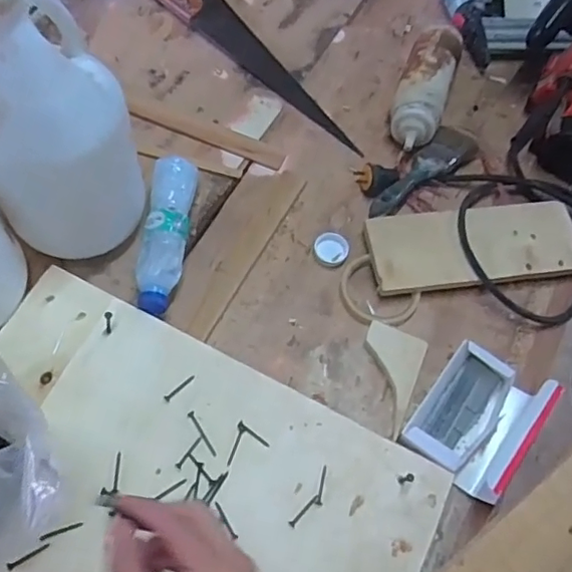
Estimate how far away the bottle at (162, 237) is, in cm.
64.7
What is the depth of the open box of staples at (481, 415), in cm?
57.7
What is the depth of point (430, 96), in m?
0.74
